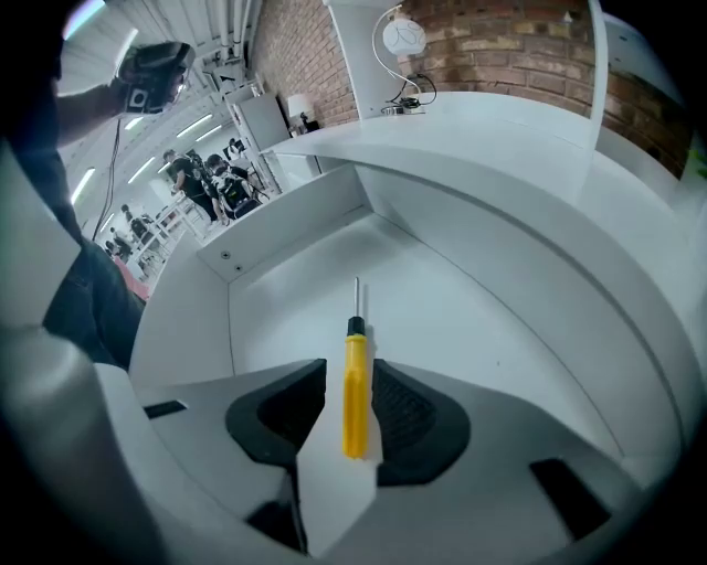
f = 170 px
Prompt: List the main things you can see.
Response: Screwdriver, white drawer, gripper fingers, lamps, brick wall, people

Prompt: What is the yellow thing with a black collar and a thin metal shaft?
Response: A screwdriver

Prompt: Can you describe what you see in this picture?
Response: My gripper is over an open white drawer with a yellow and black screwdriver between its fingers, while people, lamps and a brick wall are in the background.

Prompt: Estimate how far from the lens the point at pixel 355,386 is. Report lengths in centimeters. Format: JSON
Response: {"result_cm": 12.4}

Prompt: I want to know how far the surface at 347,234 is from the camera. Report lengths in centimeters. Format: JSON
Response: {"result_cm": 25.7}

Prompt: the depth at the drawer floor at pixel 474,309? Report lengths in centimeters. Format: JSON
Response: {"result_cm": 14.0}

